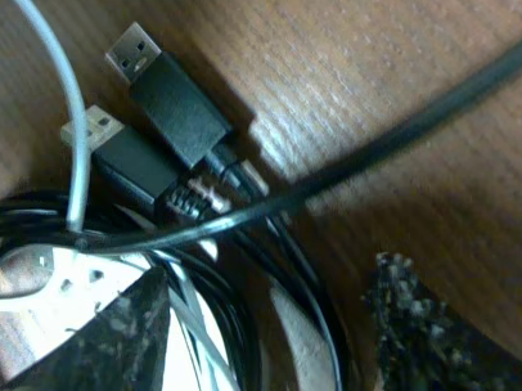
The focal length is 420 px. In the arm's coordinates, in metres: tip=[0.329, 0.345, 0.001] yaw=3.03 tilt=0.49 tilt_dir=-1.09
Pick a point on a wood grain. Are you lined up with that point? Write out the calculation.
Wood grain: at (324, 23)
Where the gripper would land: (273, 295)
Offset right in the picture ≈ 0.013 m
Offset up in the picture ≈ 0.066 m
Picture right, in the arm's axes = (cos(yaw), sin(yaw)) = (cos(3.03), sin(3.03)) = (-0.994, 0.111)
Picture up, in the arm's axes = (-sin(yaw), cos(yaw)) = (-0.111, -0.994)
Move = offset right · picture right + offset up · picture up = 0.013 · (-0.994, 0.111) + 0.066 · (-0.111, -0.994) = (-0.020, -0.064) m
New position = tip + move = (0.329, 0.345) + (-0.020, -0.064) = (0.309, 0.281) m
Length of the move = √((-0.020)² + (-0.064)²) = 0.067 m
Lined up (within 0.02 m)? 0.067 ≥ 0.02, so no
